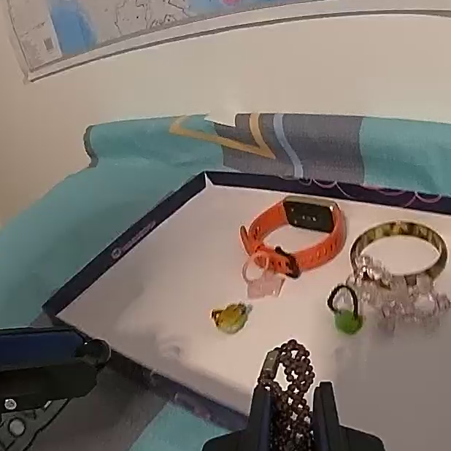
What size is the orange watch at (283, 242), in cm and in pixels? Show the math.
Physical size ≈ 6.9 cm
Edge pixels: (252, 261), (340, 210)
Size in pixels = √((340 − 252)² + (261 − 210)²) = 102 px
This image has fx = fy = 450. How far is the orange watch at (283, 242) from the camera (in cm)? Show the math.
Depth = focal length × physical size ÷ size in pixels = 450 × 6.9 ÷ 102 = 30.4 cm
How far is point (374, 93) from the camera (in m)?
0.350
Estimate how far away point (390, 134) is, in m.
0.348
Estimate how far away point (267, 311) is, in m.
0.269
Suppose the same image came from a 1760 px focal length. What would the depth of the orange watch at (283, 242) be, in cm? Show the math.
Depth = focal length × physical size ÷ size in pixels = 1760 × 6.9 ÷ 102 = 119.1 cm
